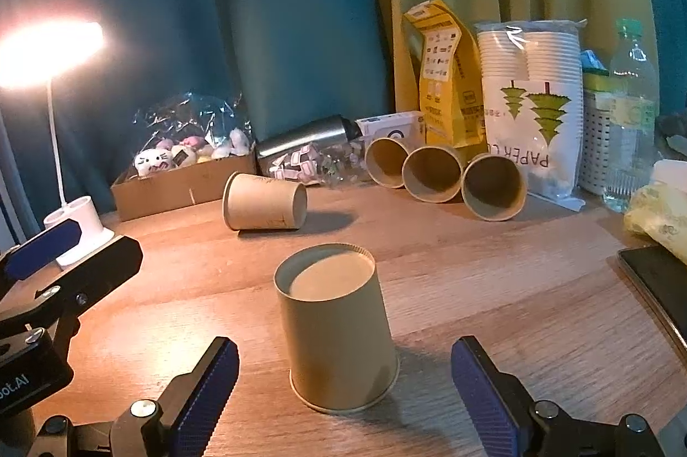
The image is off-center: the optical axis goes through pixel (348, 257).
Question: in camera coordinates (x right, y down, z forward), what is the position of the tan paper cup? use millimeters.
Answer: [-3, 37, 154]

